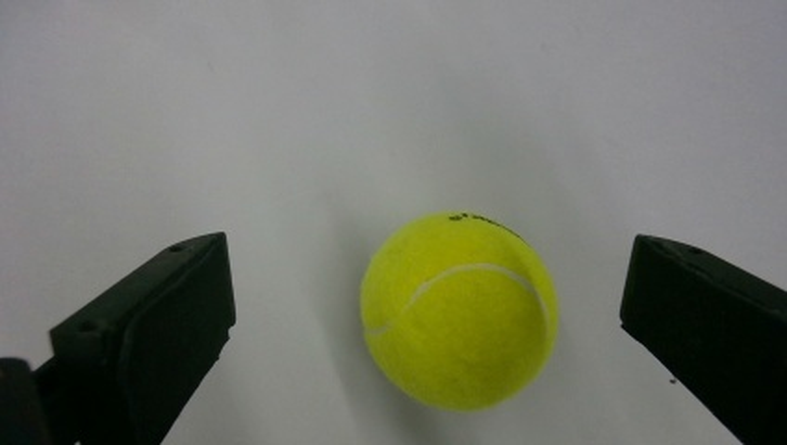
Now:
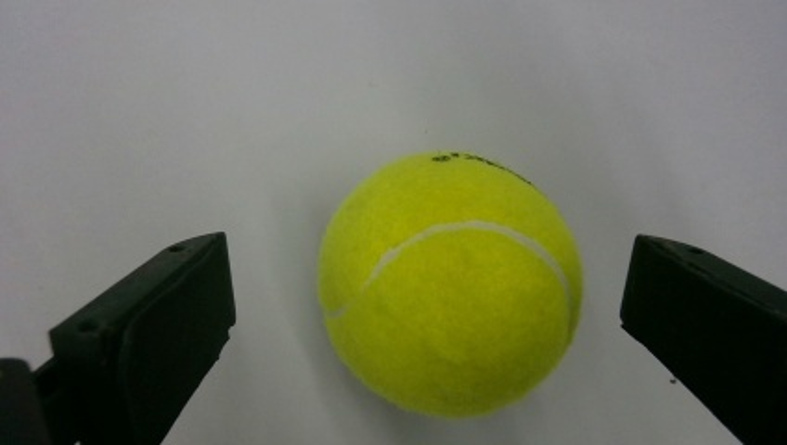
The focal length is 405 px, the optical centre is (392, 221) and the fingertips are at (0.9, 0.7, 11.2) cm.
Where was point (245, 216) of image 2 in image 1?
[284, 255]
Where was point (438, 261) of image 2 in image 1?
[458, 291]
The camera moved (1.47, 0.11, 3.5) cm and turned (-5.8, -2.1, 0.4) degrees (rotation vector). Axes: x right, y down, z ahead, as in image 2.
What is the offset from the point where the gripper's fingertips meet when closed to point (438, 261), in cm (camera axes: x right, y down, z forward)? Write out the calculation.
Same point in image 1: (458, 291)
Lens distortion: small
With the camera's turn undone = (458, 291) rotated by (5.8, 2.1, -0.4) degrees = (473, 249)
Shift in x = 473 - 438 = 35 px
Pixels from centre = 473 - 392 = 81 px
Depth = (focal length * move right - pixels from centre * move ahead) / shift = (405 * 1.47 - 81 * 3.5) / 35 = (595.35 - 283.5) / 35 = 311.85 / 35 = 8.9 cm
Right of the camera = (x - centre x) * depth / focal length = (438 - 392) * 8.9 / 405 = 1.0 cm
Down from the camera = (y - centre y) * depth / focal length = (261 - 221) * 8.9 / 405 = 0.9 cm
Offset = (right, down, depth) - fingertips = (1.0, 0.9, 8.9) - (0.9, 0.7, 11.2) = (0.1, 0.2, -2.3) cm
Between the fingers? yes
